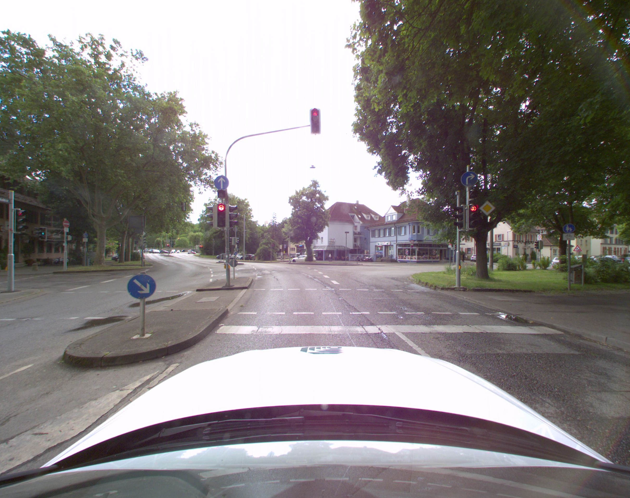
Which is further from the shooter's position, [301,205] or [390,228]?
[390,228]

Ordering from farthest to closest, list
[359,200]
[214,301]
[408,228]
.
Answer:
1. [359,200]
2. [408,228]
3. [214,301]

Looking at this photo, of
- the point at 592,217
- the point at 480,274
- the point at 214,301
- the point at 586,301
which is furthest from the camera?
the point at 592,217

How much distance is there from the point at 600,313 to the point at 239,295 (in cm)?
1014

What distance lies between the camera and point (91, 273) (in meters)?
19.7

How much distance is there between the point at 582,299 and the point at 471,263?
10856 mm

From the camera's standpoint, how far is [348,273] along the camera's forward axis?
18.8 m

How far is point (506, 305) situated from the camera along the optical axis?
7.19 meters

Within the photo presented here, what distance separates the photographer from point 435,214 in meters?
14.8

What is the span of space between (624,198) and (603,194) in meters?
2.14

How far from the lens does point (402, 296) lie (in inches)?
340

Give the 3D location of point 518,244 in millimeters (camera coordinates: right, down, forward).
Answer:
(39930, -852, 49335)

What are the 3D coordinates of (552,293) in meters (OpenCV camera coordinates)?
(9.57, 1.77, 10.09)

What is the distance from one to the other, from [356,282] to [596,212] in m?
28.7

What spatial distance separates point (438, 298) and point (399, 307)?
2.50m

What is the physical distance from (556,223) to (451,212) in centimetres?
1817

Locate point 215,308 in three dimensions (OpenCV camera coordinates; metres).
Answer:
(-2.44, 1.44, 6.23)

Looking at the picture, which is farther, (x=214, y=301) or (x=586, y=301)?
(x=586, y=301)

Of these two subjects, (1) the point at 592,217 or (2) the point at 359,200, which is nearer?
(1) the point at 592,217

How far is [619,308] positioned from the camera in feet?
23.2

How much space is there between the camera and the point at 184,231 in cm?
5332

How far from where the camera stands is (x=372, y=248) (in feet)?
177

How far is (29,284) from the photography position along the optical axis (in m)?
13.9
